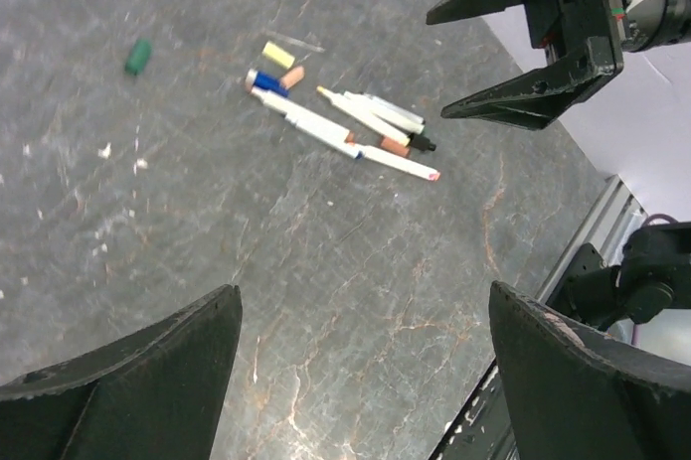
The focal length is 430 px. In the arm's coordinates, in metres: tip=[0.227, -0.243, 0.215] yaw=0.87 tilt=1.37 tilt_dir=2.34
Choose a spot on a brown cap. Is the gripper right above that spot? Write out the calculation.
Brown cap: pixel (390, 144)
Where the gripper would land: (236, 377)
Offset right in the image ≈ 0.127 m
Offset up in the image ≈ 0.247 m
Image right, in the arm's axes = (cos(yaw), sin(yaw)) = (cos(0.87), sin(0.87)) = (0.645, 0.764)
Image up, in the arm's axes = (-sin(yaw), cos(yaw)) = (-0.764, 0.645)
Move = offset right × image right + offset up × image up = 0.127 × (0.645, 0.764) + 0.247 × (-0.764, 0.645) = (-0.107, 0.256) m
New position = tip + move = (0.227, -0.243) + (-0.107, 0.256) = (0.120, 0.013) m
Length of the move = √((-0.107)² + 0.256²) = 0.277 m
Lined up (within 0.02 m)? 0.277 ≥ 0.02, so no
